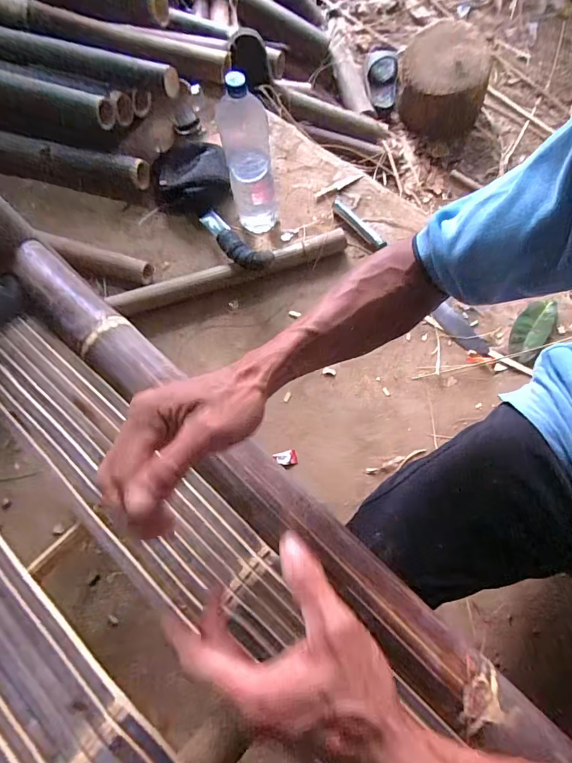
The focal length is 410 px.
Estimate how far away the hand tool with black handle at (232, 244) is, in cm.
84.4
